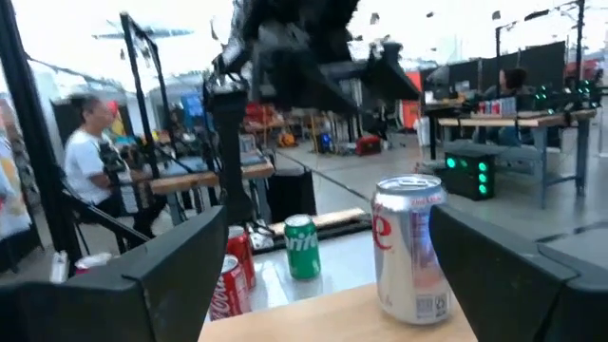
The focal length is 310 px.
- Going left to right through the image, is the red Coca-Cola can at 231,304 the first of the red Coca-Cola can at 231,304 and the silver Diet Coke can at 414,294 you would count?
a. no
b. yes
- b.
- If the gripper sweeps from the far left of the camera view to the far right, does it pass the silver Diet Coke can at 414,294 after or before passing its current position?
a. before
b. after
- b.
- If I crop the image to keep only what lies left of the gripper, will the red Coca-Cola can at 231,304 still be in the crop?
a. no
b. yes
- b.
